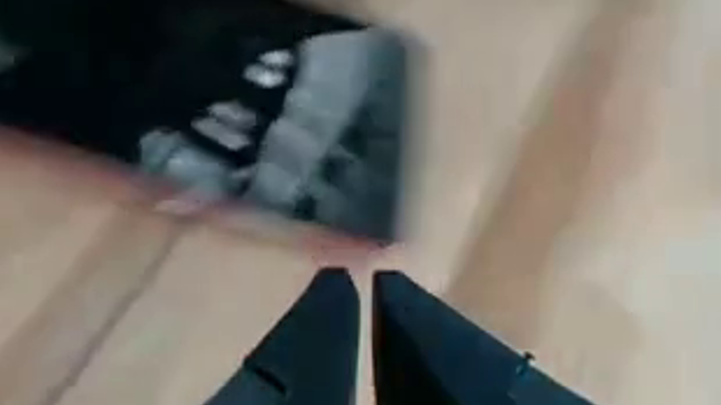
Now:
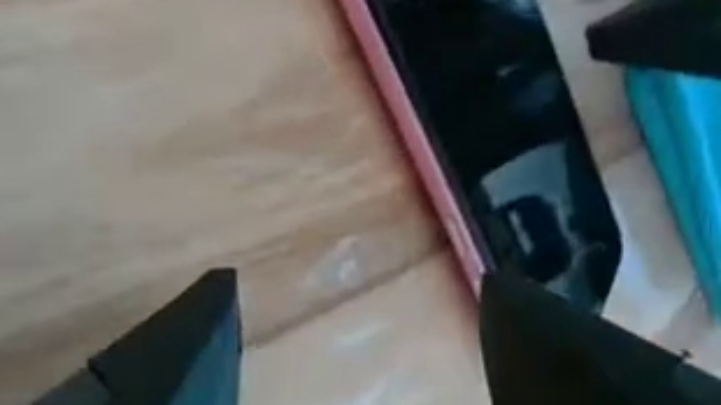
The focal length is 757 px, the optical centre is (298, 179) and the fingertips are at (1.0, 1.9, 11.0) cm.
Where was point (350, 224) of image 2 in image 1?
[90, 264]
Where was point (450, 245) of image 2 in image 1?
[189, 217]
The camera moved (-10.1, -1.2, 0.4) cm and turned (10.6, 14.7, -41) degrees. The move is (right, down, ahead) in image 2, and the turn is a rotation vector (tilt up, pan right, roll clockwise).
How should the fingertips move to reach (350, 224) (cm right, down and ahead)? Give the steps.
In image 1: (90, 264)
Lens distortion: small
Corrected for the turn = (90, 264) rotated by (-10.6, -14.7, 41) degrees = (-188, 161)
Parallax in x = -188 - 350 = -538 px
Pixels from centre = -188 - 298 = -486 px
Depth = (focal length · move right - pixels from centre · move ahead) / parallax = (757 · (-10.1) - (-486) · 0.4) / (-538) = (-7645.7 - (-194.4)) / (-538) = -7451.3 / (-538) = 13.8 cm
Right of the camera = (x - centre x) · depth / focal length = (350 - 298) · 13.8 / 757 = 0.9 cm
Down from the camera = (y - centre y) · depth / focal length = (224 - 179) · 13.8 / 757 = 0.8 cm
From the fingertips = (right, down, depth) - fingertips = (0.9, 0.8, 13.8) - (1.0, 1.9, 11.0) = (-0.1, -1.1, 2.8) cm
Is that point where the fingertips would close? no
